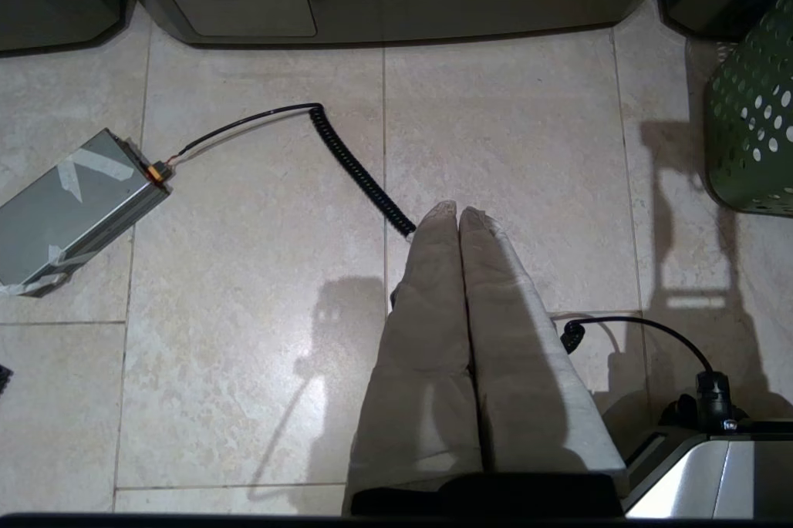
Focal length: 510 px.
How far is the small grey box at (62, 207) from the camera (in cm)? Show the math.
Physical size: about 11.0 cm
Edges: (40, 177), (96, 252)
Apparent size = sqrt((96 - 40)^2 + (252 - 177)^2) = 94 px
Depth = focal length * physical size / apparent size = 510 * 11.0 / 94 = 59.7 cm
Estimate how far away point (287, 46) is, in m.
0.71
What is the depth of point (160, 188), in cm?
65.5
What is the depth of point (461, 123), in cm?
69.7
